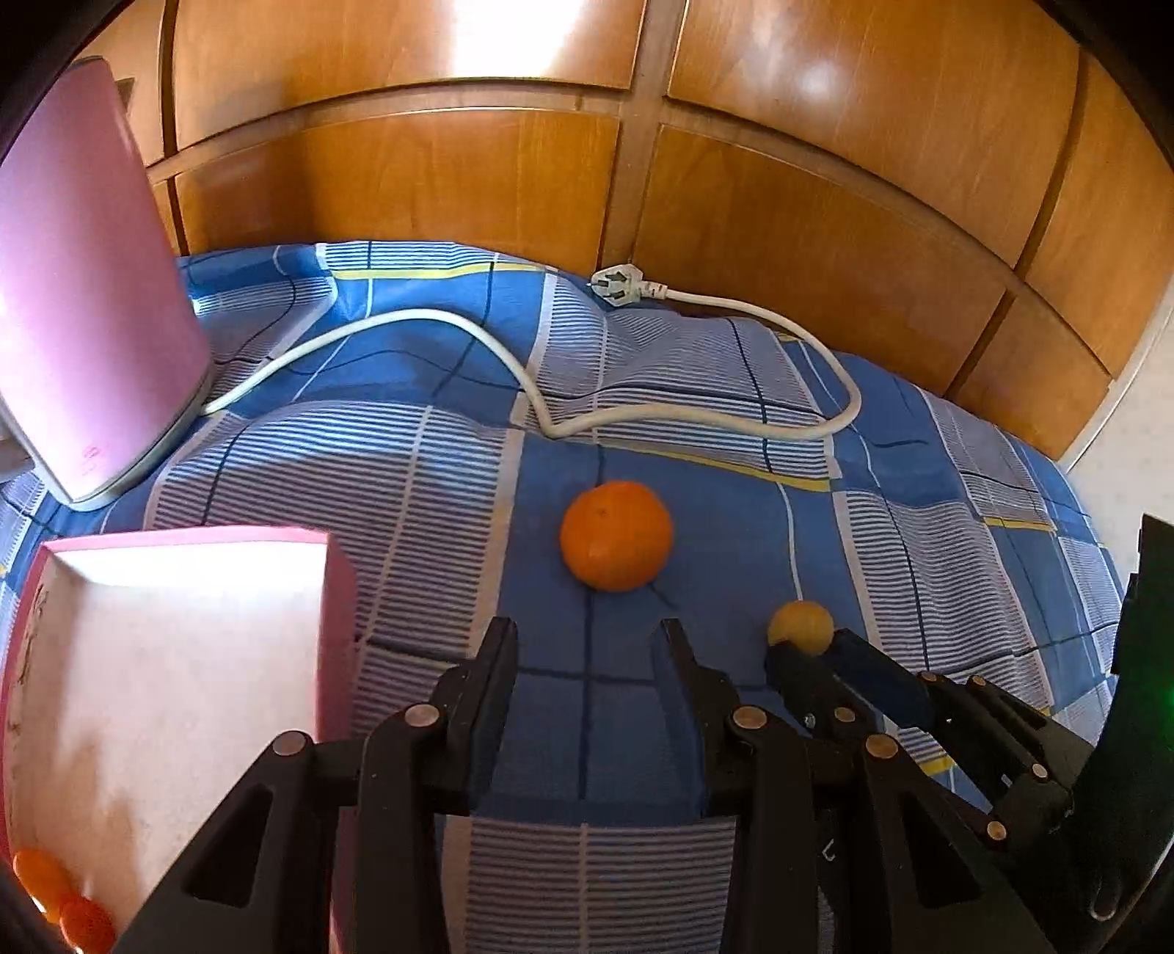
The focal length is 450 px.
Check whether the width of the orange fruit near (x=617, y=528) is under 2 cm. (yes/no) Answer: No.
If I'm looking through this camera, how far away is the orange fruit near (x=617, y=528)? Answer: 15.4 cm.
